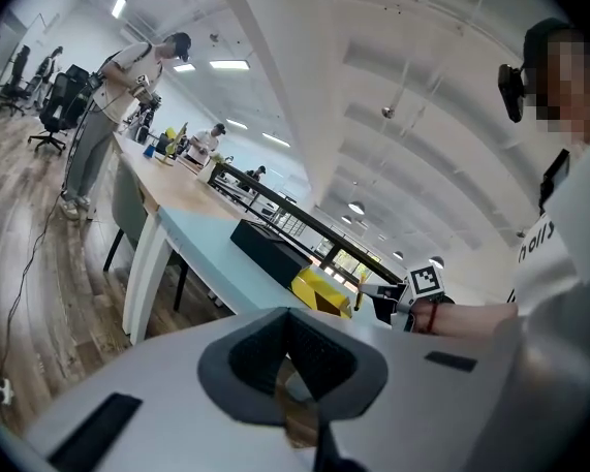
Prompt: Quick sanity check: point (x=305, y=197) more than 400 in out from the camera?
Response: no

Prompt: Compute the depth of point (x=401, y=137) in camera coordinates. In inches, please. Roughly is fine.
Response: 103 in

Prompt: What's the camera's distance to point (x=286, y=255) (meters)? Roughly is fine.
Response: 0.43 m

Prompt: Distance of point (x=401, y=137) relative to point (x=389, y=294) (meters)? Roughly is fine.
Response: 3.78 m

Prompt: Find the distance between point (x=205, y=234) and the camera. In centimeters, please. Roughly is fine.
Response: 40 cm

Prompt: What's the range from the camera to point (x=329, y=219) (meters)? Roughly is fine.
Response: 6.09 m

